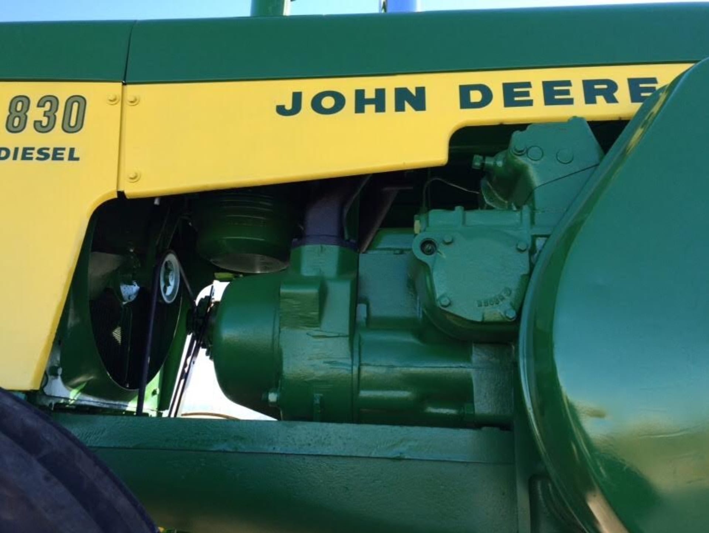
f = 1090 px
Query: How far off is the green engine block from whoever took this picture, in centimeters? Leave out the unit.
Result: 180
